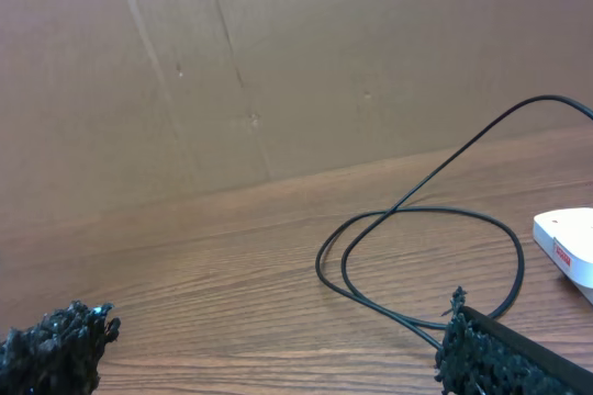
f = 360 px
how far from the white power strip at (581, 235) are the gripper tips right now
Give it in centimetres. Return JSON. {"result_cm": 31.6}
